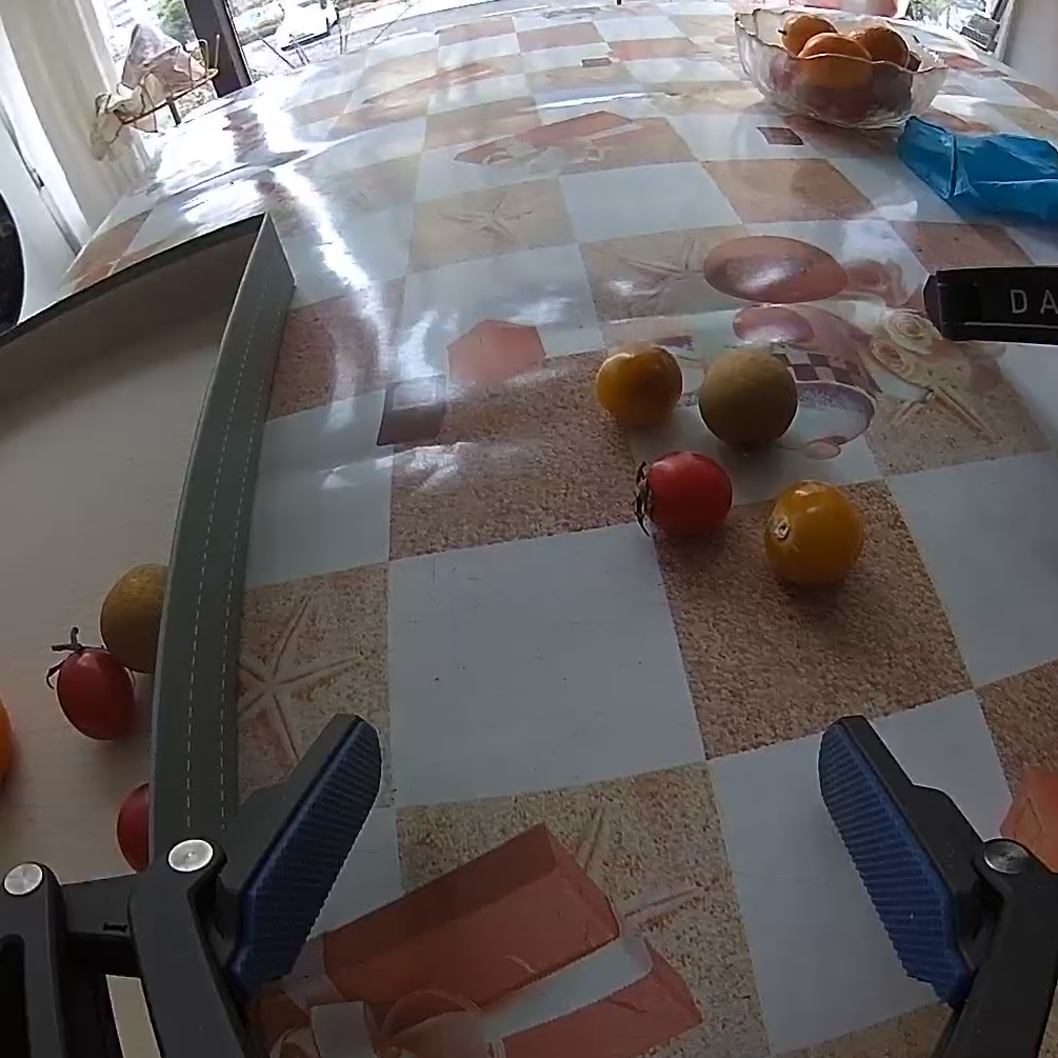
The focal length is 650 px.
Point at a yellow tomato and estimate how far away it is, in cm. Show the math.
Pixel: (815, 531)
Endpoints: (813, 481), (813, 590)
Span in pixels = 590 - 481 = 109 px
Physical span ≈ 2.4 cm
Depth = focal length * physical span / span in pixels = 650 * 2.4 / 109 = 14.3 cm
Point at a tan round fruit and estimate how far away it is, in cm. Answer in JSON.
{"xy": [746, 397], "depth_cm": 15.5}
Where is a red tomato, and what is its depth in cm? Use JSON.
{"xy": [94, 694], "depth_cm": 11.8}
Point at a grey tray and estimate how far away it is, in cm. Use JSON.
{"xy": [212, 502], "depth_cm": 14.2}
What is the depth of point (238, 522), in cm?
15.7
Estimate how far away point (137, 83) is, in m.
0.842
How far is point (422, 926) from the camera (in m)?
0.111
